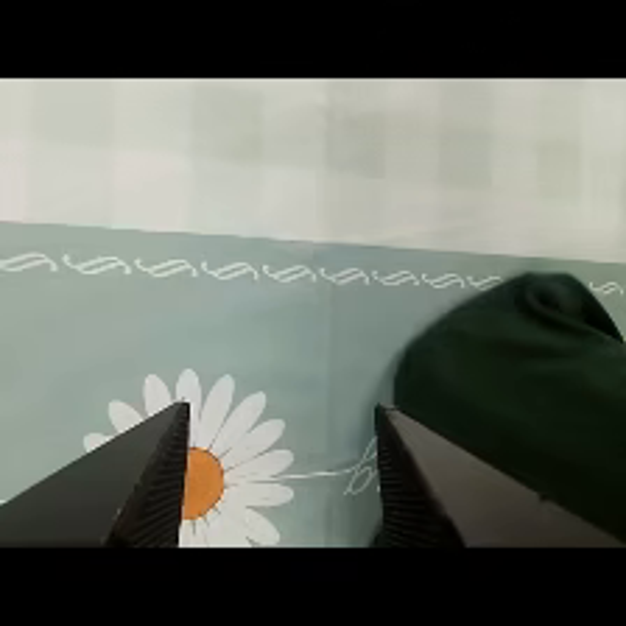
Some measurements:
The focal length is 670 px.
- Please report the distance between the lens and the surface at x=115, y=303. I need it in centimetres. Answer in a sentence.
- Looking through the camera, the surface at x=115, y=303 is about 33.4 cm away.
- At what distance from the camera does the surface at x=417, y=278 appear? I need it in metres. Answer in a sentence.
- The depth of the surface at x=417, y=278 is 0.405 m.
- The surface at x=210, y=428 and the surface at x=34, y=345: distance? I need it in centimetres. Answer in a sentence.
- The estimated distance from the surface at x=34, y=345 to the surface at x=210, y=428 is 9.8 cm.
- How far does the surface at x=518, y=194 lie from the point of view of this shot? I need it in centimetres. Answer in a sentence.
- The depth of the surface at x=518, y=194 is 43.5 cm.
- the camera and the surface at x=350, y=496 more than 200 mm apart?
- yes
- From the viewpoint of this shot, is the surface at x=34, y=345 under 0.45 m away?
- yes
